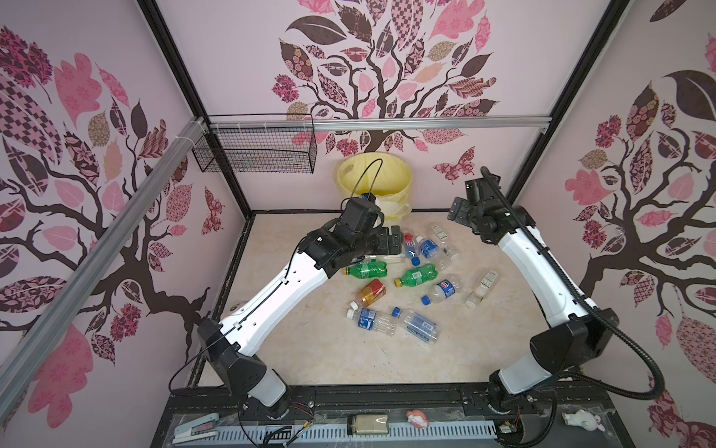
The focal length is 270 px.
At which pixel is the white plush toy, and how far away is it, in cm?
(584, 419), 70.5 cm
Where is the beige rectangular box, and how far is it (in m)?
(364, 424), 0.690 m
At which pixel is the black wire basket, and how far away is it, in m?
(282, 137), 0.943 m
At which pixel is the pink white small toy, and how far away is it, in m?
(417, 417), 0.684 m
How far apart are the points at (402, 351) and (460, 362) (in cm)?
17.9
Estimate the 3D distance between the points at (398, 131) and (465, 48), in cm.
31.3
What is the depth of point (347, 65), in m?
0.817
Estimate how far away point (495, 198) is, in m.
0.591
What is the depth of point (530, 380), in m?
0.565
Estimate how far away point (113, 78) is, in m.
0.605
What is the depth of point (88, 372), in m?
0.548
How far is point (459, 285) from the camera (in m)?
0.960
